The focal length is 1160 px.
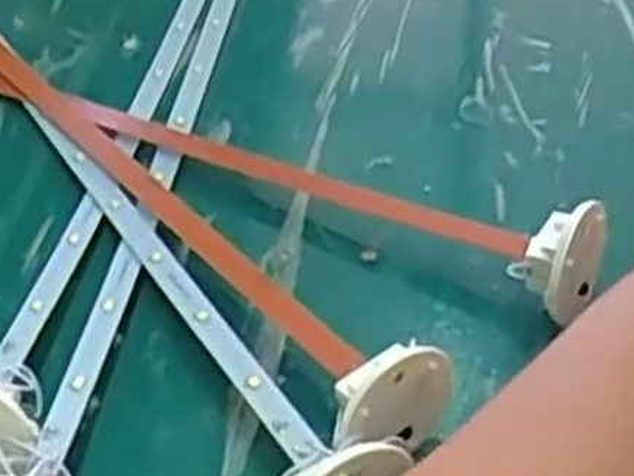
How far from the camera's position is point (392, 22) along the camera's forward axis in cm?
46.8

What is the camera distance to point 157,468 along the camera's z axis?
0.335 m

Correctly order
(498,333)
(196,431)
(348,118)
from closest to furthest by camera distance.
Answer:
(196,431) < (498,333) < (348,118)

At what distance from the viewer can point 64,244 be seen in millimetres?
388

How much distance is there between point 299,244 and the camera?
398mm

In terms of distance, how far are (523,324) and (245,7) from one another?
0.630 ft

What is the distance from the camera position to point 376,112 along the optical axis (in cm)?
43.9

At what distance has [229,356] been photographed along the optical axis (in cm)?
34.2

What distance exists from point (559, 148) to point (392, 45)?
0.083 metres

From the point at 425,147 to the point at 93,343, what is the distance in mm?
144

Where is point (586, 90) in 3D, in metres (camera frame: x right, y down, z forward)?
(0.103, -0.056, 0.443)

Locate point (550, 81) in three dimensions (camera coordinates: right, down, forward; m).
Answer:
(0.090, -0.060, 0.447)

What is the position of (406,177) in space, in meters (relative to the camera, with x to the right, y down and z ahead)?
(0.032, -0.021, 0.411)

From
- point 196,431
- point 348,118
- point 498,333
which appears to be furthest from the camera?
point 348,118

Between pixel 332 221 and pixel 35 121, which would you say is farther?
pixel 35 121

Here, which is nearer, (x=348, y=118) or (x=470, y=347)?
(x=470, y=347)

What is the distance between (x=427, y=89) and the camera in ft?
1.454

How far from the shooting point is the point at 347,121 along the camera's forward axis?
1.433 feet

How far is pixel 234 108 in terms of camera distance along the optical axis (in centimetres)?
44.3

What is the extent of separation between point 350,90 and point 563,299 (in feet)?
0.486

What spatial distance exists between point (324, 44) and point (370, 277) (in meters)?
0.118

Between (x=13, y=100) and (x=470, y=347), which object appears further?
(x=13, y=100)

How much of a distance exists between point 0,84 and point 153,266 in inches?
4.92
